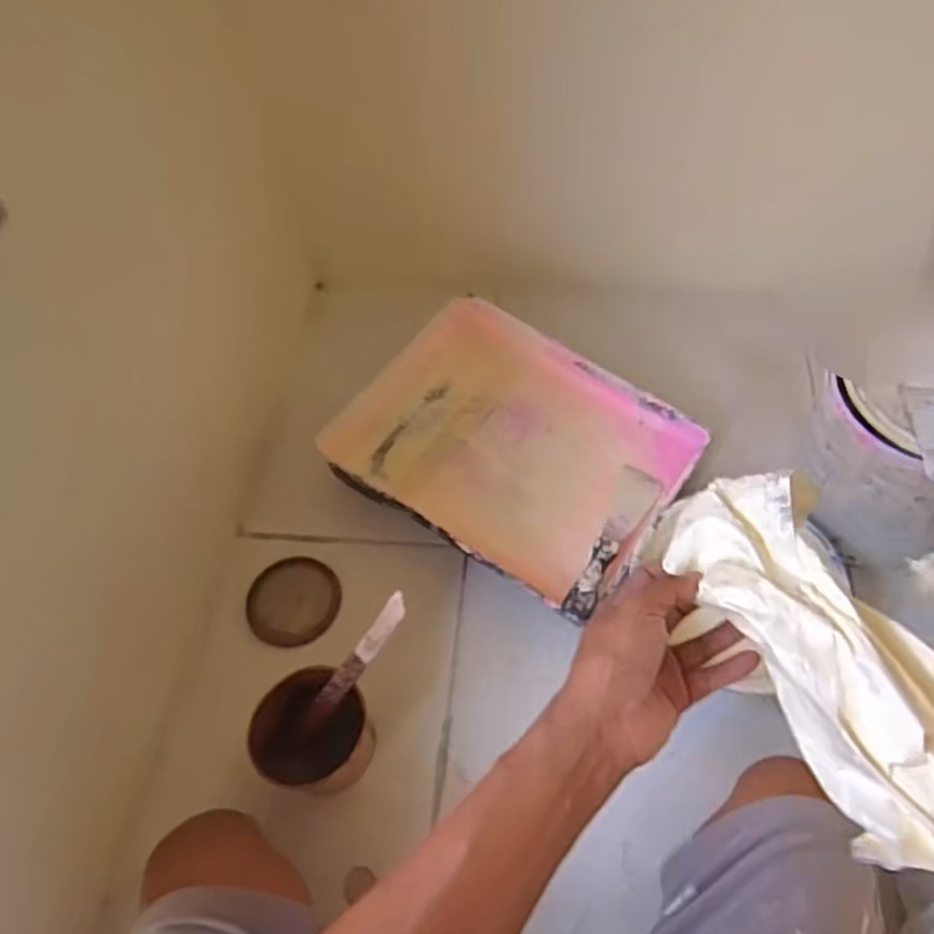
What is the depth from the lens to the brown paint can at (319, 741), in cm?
68.5
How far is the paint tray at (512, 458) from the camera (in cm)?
86.4
